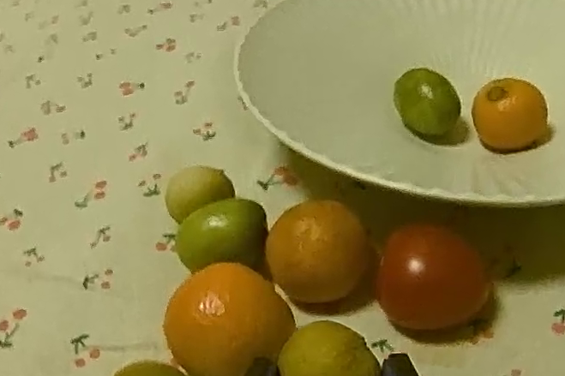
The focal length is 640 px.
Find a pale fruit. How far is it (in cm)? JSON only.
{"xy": [199, 192], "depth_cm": 24.4}
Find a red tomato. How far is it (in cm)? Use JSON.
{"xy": [433, 277], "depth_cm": 20.1}
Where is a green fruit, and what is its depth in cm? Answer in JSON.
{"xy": [426, 102], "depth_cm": 27.2}
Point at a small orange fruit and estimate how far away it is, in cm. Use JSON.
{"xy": [510, 115], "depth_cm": 26.2}
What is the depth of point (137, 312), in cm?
22.2
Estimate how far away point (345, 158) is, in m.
0.234
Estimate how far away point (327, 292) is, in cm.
21.6
